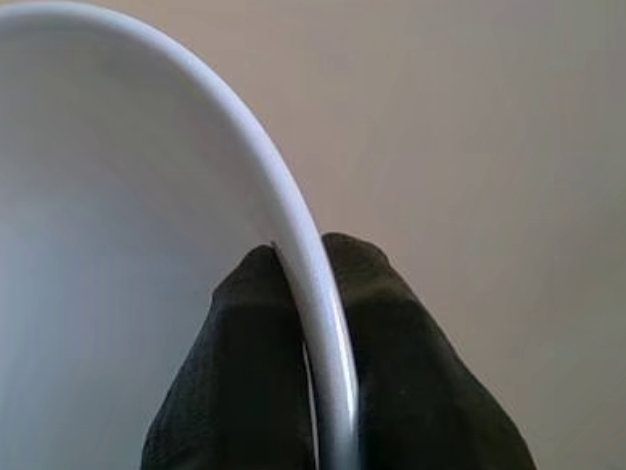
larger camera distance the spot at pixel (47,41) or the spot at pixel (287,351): spot at pixel (47,41)
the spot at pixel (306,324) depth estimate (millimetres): 70
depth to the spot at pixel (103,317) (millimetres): 135
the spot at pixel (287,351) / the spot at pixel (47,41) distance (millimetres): 73
